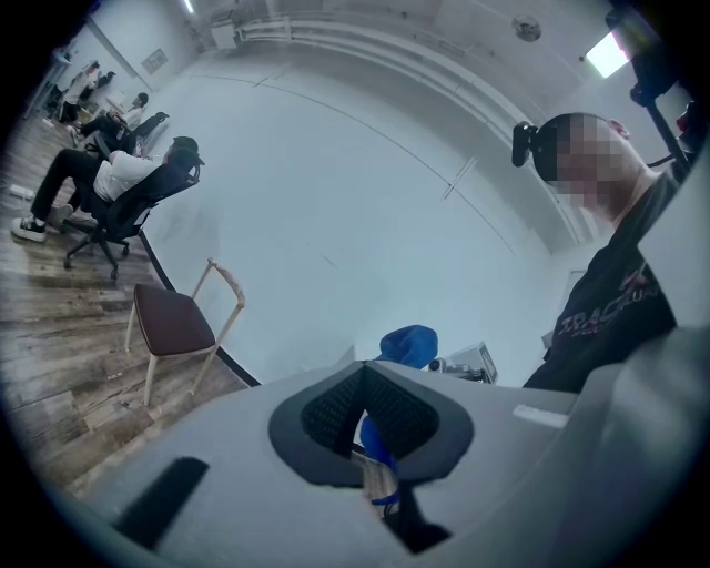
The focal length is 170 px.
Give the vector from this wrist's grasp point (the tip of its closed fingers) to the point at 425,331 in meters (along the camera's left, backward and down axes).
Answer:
(-0.067, -0.068, 0.002)

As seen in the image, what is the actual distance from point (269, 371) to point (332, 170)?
155.6 cm

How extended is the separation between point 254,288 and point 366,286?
0.781m

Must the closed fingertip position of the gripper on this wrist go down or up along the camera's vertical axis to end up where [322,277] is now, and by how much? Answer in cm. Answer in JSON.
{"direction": "up", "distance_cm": 8.2}

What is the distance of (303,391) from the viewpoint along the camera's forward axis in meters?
0.071

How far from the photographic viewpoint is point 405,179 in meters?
1.153

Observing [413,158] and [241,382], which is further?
[413,158]

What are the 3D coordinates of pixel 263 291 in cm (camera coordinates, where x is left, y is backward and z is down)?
(65.8, -106.5, 6.2)

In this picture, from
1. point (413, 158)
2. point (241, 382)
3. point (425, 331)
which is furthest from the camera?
point (413, 158)

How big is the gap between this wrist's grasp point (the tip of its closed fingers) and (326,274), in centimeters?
101.6

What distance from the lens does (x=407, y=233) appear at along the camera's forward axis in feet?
3.741

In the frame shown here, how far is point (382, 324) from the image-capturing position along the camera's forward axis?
1.104m

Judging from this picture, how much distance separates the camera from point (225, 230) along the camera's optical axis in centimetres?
105.4

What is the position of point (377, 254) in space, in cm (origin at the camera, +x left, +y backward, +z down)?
(-12.7, -112.1, -18.8)

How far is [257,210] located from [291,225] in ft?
1.010

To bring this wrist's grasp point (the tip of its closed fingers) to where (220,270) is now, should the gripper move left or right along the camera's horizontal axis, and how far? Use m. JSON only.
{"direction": "left", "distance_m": 0.763}

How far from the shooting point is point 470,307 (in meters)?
1.158

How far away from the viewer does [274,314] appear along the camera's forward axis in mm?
1065

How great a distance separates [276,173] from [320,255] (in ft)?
2.505

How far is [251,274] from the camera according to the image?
3.486 ft

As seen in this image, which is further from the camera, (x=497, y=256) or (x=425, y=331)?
(x=497, y=256)

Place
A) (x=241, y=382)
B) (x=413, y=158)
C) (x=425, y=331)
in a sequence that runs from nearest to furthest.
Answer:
1. (x=425, y=331)
2. (x=241, y=382)
3. (x=413, y=158)

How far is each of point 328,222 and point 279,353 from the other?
977mm

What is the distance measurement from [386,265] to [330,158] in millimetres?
948

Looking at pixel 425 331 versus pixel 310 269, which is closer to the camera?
pixel 425 331

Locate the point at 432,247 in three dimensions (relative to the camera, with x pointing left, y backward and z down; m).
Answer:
(-0.530, -1.150, -0.250)

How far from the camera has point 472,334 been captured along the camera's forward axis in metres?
1.151
